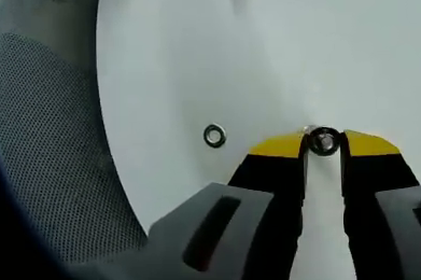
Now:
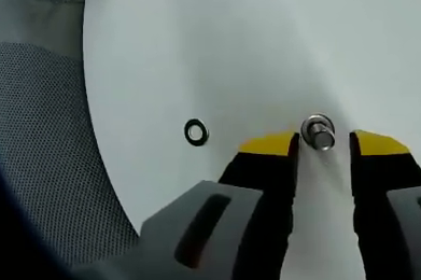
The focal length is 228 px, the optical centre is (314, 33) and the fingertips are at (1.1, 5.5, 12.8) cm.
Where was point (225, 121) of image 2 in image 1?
[240, 125]
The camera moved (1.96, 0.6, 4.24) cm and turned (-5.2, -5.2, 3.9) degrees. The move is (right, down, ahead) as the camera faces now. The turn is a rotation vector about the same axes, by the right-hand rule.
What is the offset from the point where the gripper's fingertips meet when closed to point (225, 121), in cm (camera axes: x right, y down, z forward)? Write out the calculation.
In image 1: (240, 125)
Lens distortion: large, but it has little effect on this depth
Corrected for the turn = (240, 125) rotated by (5.2, 5.2, -3.9) degrees = (270, 104)
Shift in x = 270 - 225 = 45 px
Pixels from centre = 270 - 314 = -44 px
Depth = (focal length × move right - pixels from centre × move ahead) / shift = (228 × 1.96 - (-44) × 4.24) / 45 = (446.88 - (-186.56)) / 45 = 633.44 / 45 = 14.1 cm
Right of the camera ≈ -6.2 cm
Down from the camera ≈ 6.1 cm
Offset = (right, down, depth) - fingertips = (-6.2, 6.1, 14.1) - (1.1, 5.5, 12.8) = (-7.3, 0.6, 1.3) cm
Between the fingers? no
